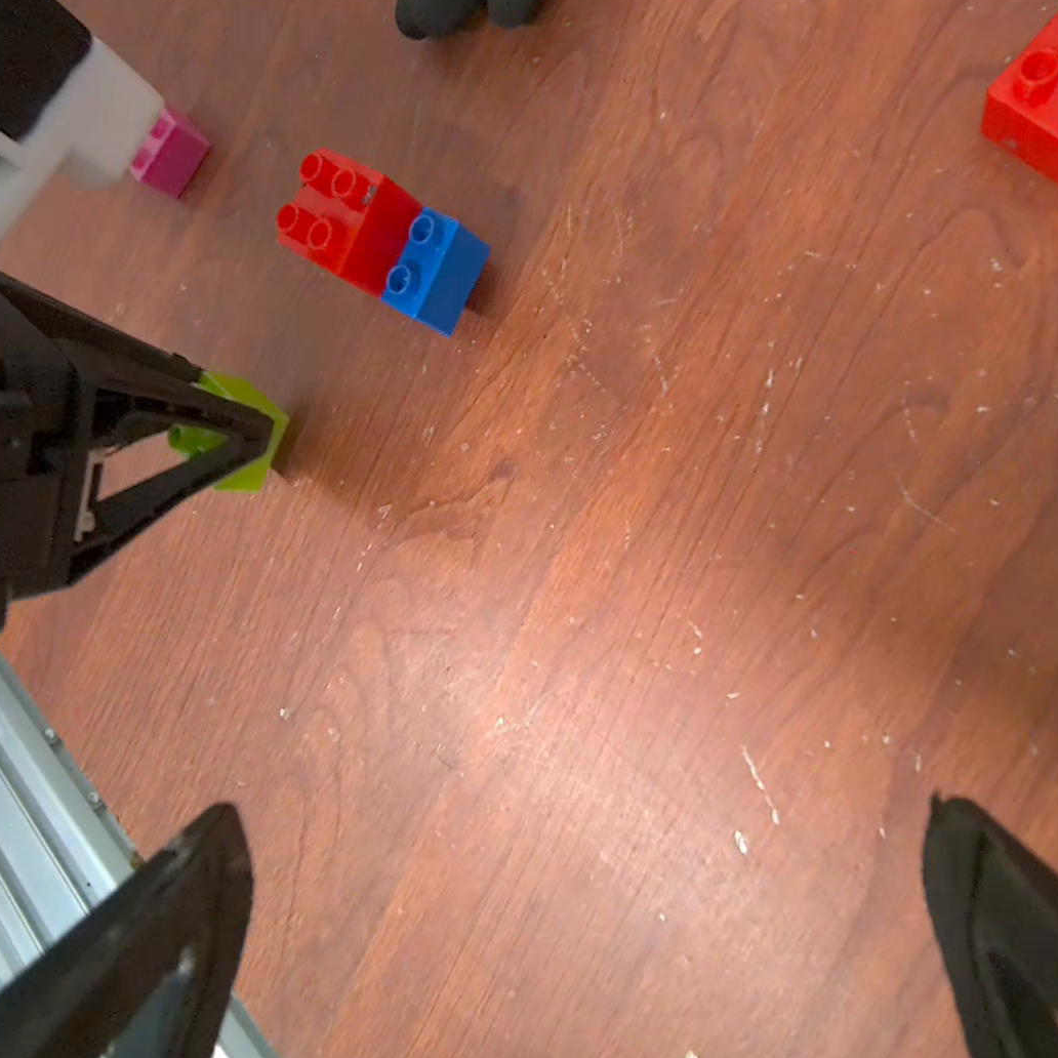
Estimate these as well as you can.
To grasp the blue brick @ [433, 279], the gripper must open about 2.4 centimeters.
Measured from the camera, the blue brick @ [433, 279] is 21.2 centimeters away.
